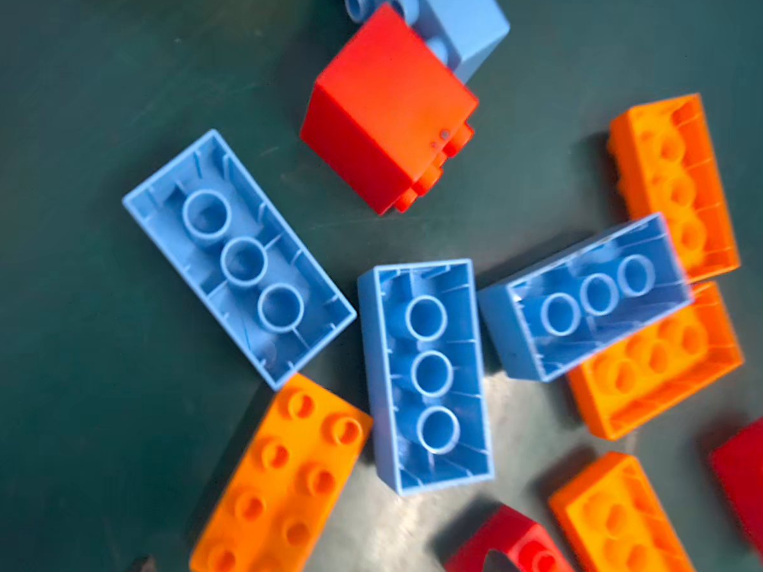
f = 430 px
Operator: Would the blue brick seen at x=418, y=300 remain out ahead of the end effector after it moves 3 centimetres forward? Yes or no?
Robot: yes
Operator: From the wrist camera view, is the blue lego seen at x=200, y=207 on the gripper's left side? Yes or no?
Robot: yes
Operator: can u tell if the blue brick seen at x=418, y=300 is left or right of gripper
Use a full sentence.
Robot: For alignment with the blue brick seen at x=418, y=300, the direction of travel is right.
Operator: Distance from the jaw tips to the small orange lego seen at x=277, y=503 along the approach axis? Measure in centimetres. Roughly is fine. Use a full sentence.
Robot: Counting only the direction the gripper points, the small orange lego seen at x=277, y=503 is ahead of the jaw tips by 3 centimetres.
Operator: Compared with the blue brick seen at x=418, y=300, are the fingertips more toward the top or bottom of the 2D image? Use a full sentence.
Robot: The fingertips are nearer the bottom of the 2D image than the blue brick seen at x=418, y=300.
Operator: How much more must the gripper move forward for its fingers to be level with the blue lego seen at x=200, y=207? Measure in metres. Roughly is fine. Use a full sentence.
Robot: Depth-wise, along the approach, the blue lego seen at x=200, y=207 lies in front of the fingers by 0.06 metres.
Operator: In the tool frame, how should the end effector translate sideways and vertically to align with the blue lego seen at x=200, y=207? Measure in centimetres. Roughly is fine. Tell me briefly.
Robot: Move the gripper 3 centimetres left and 6 centimetres up.
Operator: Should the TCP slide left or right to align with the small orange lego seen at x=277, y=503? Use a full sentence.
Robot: Compared with the jaws, the small orange lego seen at x=277, y=503 is off to the left.
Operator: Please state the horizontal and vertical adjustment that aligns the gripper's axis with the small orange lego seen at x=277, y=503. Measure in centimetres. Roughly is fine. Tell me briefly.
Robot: It's 1 centimetre left and 2 centimetres down.
